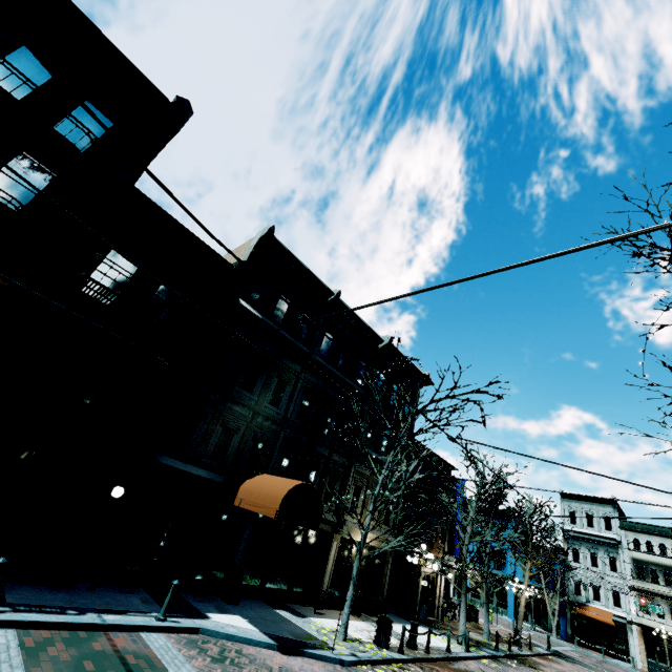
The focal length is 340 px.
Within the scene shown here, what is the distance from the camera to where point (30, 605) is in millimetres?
7422

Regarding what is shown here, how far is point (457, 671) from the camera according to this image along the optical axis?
509 inches

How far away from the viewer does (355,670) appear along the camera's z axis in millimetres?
9930

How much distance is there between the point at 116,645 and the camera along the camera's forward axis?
7.20 metres

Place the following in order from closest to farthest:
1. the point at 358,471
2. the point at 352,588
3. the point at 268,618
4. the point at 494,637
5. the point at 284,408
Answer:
the point at 268,618 → the point at 352,588 → the point at 284,408 → the point at 358,471 → the point at 494,637

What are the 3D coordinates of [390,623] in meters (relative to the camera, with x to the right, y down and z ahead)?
(2.01, 10.66, 12.48)

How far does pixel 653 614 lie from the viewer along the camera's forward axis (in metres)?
31.6

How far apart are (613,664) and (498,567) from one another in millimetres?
12942

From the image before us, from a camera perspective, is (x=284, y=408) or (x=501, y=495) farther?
(x=501, y=495)

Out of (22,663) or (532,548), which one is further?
(532,548)

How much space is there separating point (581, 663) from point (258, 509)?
29.8m

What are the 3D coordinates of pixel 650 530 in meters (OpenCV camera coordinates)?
(32.32, 20.02, 34.53)

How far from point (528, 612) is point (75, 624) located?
4760cm

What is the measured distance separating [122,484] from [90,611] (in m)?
2.99

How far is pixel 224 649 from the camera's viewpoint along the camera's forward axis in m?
8.62

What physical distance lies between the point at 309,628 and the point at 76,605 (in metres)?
7.61

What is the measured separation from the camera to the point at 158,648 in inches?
300

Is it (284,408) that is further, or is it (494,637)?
(494,637)

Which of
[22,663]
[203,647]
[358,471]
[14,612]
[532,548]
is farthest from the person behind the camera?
[532,548]

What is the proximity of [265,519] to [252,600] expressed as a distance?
283 cm

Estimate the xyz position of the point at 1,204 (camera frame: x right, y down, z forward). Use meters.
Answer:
(-8.69, -3.43, 8.73)

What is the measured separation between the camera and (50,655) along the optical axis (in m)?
6.16

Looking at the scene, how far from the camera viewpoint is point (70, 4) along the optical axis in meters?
10.7
